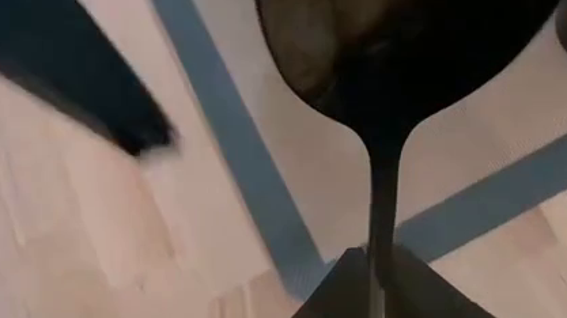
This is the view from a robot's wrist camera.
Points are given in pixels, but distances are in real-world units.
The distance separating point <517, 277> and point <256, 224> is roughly 14.3 cm.
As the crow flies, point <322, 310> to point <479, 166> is 19.0 cm.
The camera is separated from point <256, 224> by 25.4 cm.
